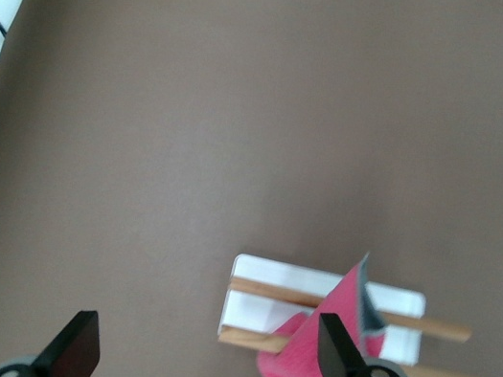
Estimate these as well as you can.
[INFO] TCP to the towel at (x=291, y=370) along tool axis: 141 millimeters
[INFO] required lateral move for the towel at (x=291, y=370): right
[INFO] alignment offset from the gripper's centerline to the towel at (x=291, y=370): right by 59 millimeters, then down by 115 millimeters
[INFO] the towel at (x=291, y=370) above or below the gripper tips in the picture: below
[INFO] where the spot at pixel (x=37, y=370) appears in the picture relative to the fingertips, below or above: below
